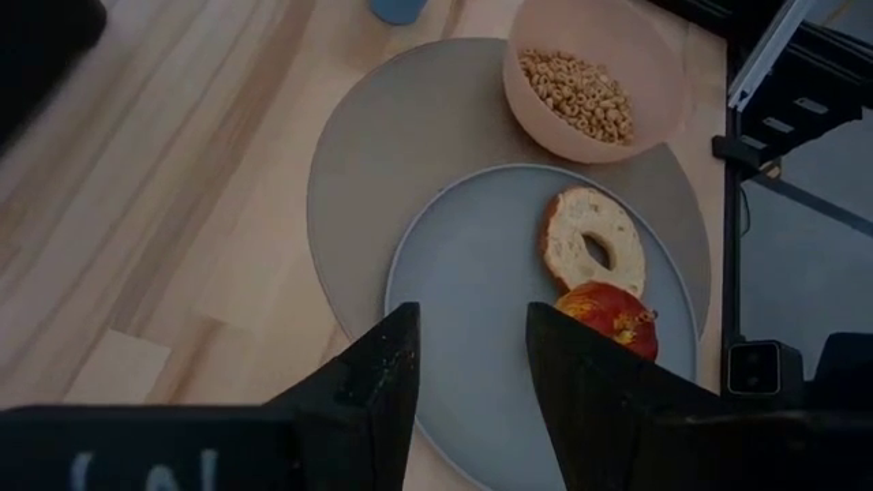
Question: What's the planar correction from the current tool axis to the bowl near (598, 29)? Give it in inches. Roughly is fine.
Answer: right by 6 in, up by 4 in

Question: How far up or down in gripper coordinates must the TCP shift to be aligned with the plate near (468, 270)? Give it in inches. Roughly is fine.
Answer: down by 3 in

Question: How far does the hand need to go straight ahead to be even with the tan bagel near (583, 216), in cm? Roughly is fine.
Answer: 27 cm

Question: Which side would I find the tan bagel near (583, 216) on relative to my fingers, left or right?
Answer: right

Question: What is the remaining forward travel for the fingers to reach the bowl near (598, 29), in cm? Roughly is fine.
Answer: 39 cm

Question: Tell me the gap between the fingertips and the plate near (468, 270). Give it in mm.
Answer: 249 mm

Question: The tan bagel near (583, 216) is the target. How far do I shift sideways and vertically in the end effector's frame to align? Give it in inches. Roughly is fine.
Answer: right by 4 in, down by 2 in

